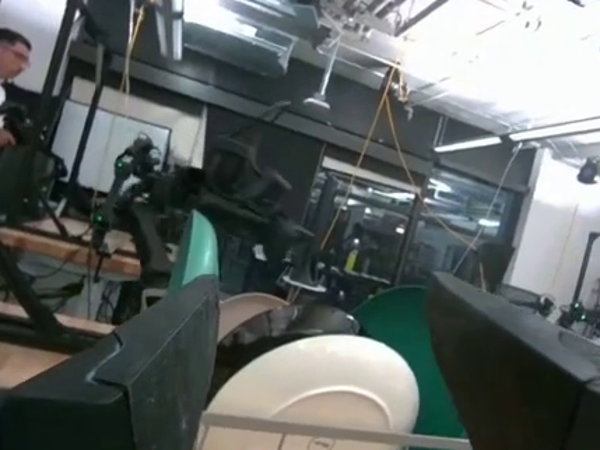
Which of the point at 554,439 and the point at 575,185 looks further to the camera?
the point at 575,185

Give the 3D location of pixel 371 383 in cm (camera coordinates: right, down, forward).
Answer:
(6.1, 13.6, 39.3)

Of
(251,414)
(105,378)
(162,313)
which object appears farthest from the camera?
(251,414)

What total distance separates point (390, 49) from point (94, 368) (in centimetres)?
439.4

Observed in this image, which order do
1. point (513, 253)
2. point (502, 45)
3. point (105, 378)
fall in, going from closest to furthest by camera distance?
point (105, 378), point (502, 45), point (513, 253)

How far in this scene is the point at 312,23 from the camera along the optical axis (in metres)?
3.66

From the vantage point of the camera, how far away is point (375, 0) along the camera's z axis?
11.062ft

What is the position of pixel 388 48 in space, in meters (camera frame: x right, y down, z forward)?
(0.789, -1.587, 4.049)

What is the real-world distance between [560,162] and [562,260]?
99.5cm

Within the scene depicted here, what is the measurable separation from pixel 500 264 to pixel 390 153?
1.54m

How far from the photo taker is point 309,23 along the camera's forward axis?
144.78 inches

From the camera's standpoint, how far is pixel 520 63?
3756 millimetres

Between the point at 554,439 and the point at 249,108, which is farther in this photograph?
the point at 249,108

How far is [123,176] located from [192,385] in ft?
2.91

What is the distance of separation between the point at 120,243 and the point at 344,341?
6.327 feet

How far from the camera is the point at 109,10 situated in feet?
12.91

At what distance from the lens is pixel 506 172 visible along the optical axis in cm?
475.0

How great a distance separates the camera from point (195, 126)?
4561mm

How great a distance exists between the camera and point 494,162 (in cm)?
477.0

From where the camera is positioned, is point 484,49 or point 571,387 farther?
point 484,49

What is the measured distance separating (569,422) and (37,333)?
0.78 metres

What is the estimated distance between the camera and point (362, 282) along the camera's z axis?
15.074 ft

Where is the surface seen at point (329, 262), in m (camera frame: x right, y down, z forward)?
(0.293, 0.370, 4.610)
